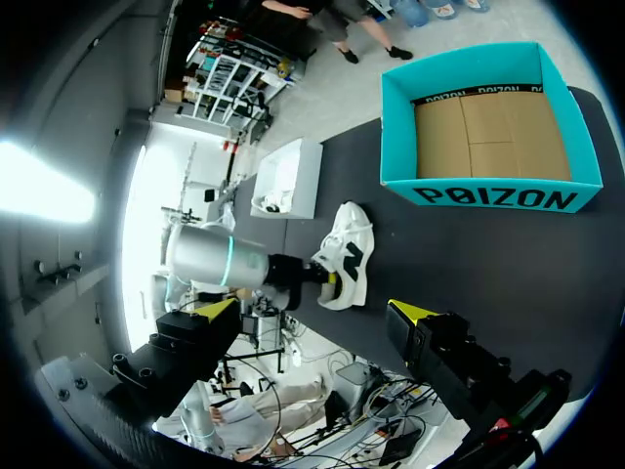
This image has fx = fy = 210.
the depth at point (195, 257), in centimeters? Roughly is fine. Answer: The depth is 31 centimeters.
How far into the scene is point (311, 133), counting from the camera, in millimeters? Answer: It's roughly 2333 millimeters from the lens.
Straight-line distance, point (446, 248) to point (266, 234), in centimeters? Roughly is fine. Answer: It's about 85 centimeters.
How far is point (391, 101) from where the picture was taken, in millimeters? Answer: Roughly 366 millimeters.
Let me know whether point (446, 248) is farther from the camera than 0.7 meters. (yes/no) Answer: No
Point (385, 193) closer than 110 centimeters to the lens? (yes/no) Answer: Yes
